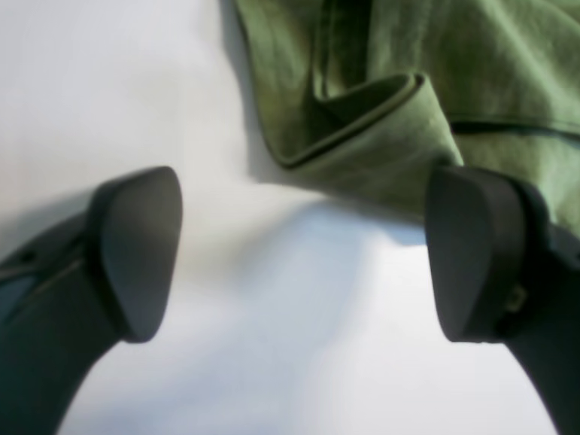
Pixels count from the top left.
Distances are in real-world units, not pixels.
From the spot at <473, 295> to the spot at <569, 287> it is 0.016 metres.
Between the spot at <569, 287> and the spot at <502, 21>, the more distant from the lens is the spot at <502, 21>.
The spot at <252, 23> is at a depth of 0.136 metres.
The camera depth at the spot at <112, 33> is 0.133 metres.
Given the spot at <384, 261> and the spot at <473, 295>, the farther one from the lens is the spot at <384, 261>.
